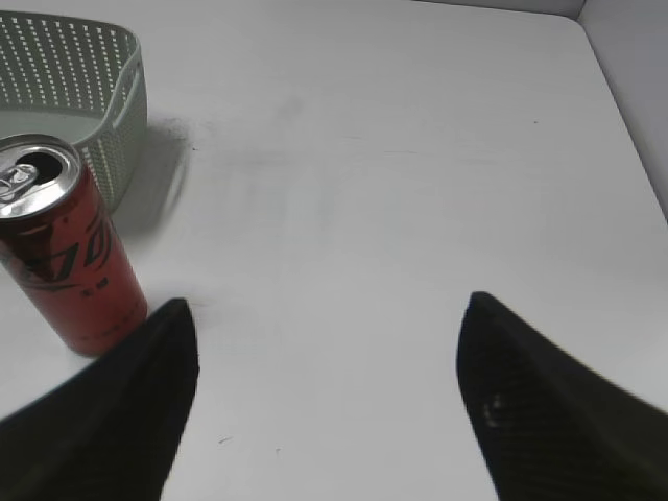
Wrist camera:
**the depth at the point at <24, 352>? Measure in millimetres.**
317 mm.

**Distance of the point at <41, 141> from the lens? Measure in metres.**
0.24 m.

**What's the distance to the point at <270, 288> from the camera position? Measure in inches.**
14 in.

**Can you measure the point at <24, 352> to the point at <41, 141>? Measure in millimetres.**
148 mm.

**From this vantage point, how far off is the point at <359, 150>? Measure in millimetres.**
456 mm.

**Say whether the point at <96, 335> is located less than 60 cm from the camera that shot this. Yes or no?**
Yes.

